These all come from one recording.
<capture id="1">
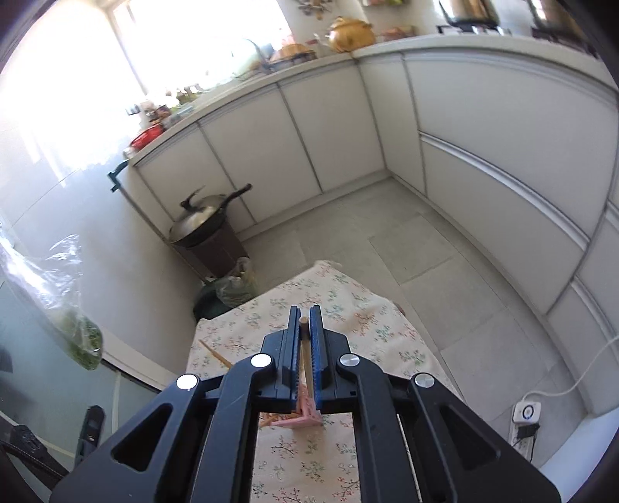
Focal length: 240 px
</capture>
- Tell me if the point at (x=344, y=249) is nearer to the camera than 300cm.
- yes
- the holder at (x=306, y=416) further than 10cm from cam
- yes
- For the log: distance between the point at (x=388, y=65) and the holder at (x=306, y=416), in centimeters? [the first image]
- That's roughly 109.5cm.
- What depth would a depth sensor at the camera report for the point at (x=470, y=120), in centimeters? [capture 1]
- Close to 47.2cm.
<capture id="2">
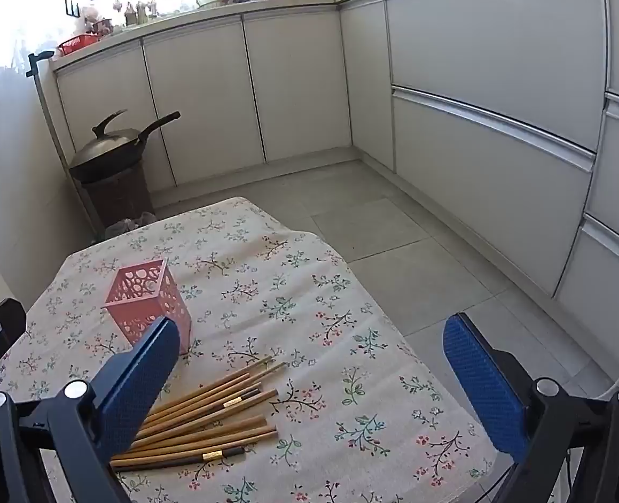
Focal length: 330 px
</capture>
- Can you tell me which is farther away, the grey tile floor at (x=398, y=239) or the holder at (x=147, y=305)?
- I'd go with the grey tile floor.
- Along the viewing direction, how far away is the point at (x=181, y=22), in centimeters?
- Looks like 95.4cm.
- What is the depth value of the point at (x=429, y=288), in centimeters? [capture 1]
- Its depth is about 77.6cm.
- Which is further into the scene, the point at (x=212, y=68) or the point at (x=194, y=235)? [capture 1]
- The point at (x=212, y=68), I'd say.
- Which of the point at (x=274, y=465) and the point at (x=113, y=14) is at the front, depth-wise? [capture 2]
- The point at (x=274, y=465), it seems.
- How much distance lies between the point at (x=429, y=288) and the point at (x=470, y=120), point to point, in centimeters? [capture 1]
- 58.3cm
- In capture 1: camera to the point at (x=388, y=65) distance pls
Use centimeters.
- I'd say 66.0cm.
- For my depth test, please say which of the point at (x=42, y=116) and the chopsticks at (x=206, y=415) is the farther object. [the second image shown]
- My answer is the point at (x=42, y=116).
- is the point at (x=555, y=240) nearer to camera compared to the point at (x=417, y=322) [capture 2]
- yes
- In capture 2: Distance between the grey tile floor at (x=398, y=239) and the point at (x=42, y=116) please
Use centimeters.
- About 131.7cm, straight-line.
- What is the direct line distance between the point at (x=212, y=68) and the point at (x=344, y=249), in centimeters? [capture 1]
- 146.4cm
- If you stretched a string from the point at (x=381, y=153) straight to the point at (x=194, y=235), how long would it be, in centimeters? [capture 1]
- Approximately 104.6cm.
